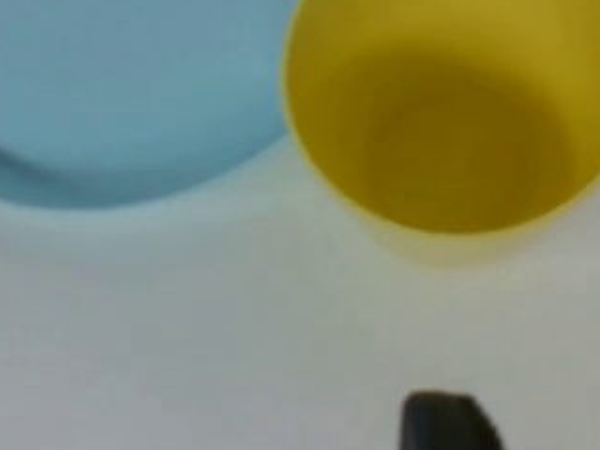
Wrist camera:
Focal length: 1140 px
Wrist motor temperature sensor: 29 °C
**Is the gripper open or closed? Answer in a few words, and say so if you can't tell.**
Can't tell from this view

**What's the depth of the cup at pixel (x=462, y=67) in this frame?**
Estimated at 13.1 inches.

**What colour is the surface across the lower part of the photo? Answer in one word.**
White

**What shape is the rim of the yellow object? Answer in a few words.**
Round, like a circle

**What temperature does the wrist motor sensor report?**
The wrist motor sensor reports 29 °C.

